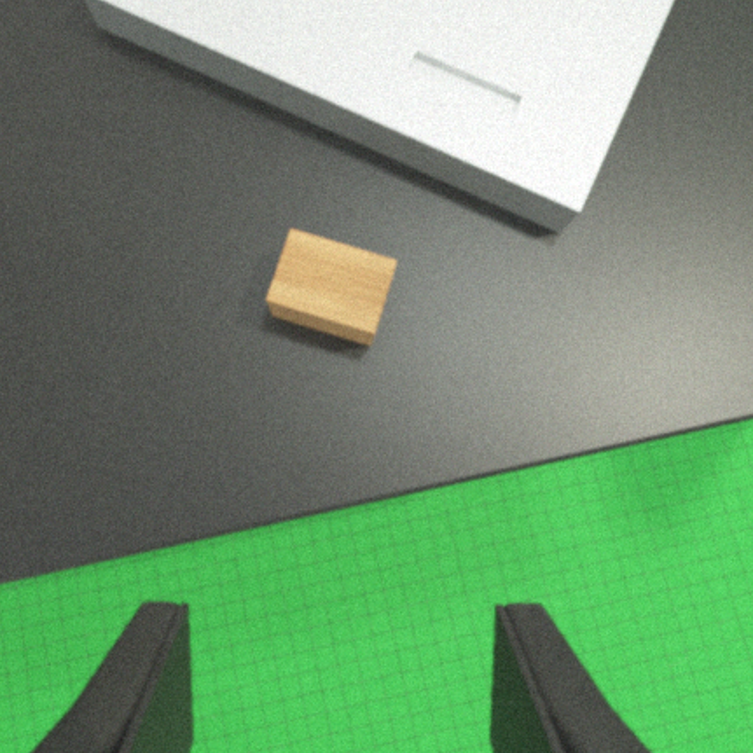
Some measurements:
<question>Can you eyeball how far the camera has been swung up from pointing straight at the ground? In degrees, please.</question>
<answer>9 degrees</answer>
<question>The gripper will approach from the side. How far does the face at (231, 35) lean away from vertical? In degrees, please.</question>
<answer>90 degrees</answer>
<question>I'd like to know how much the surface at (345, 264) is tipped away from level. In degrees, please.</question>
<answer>0 degrees</answer>
